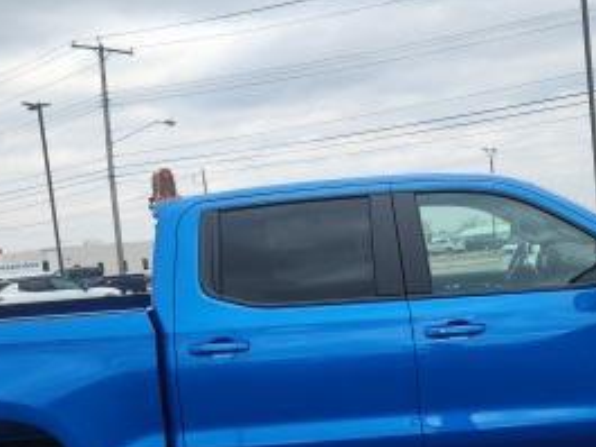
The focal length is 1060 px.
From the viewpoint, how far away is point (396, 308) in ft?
15.0

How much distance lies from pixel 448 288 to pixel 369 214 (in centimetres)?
49

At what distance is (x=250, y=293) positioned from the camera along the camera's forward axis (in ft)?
15.3

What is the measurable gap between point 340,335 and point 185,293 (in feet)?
2.33

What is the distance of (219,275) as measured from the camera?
4713 mm

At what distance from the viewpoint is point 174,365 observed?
4.55 m

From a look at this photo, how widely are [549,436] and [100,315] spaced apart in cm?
201

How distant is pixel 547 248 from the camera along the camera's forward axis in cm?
469

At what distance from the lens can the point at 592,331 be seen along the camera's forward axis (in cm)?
451

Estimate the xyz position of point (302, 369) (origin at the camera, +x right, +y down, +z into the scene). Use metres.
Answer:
(0.02, 0.62, 4.49)

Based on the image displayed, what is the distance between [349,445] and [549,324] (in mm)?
1017

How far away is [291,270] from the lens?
4.69 m

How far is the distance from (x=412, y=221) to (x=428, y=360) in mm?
645

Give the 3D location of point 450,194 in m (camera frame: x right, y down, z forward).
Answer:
(0.69, -0.13, 4.78)

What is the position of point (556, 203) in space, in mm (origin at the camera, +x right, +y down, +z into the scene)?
(1172, -93, 4748)

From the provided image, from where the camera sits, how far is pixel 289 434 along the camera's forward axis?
450 centimetres

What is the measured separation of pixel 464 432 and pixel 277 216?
1.27 meters

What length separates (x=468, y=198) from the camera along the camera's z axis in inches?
188
